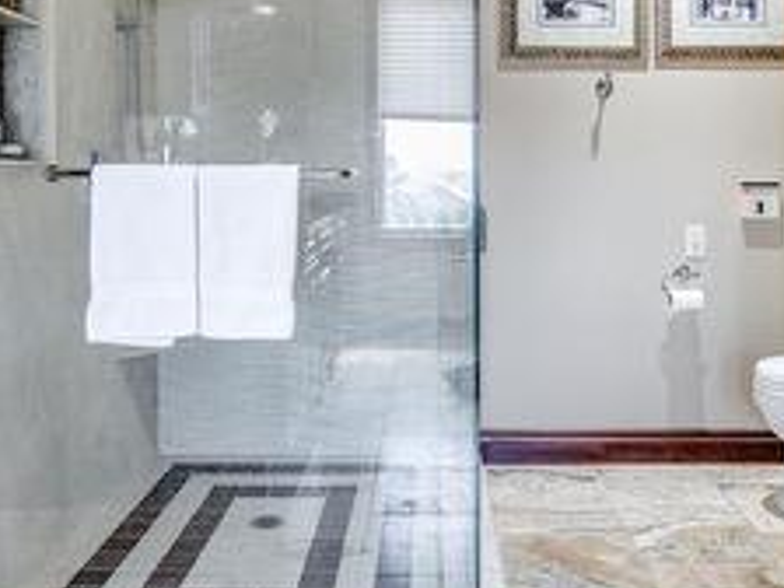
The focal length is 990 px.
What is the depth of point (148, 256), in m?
2.12
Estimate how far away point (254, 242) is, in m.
2.14
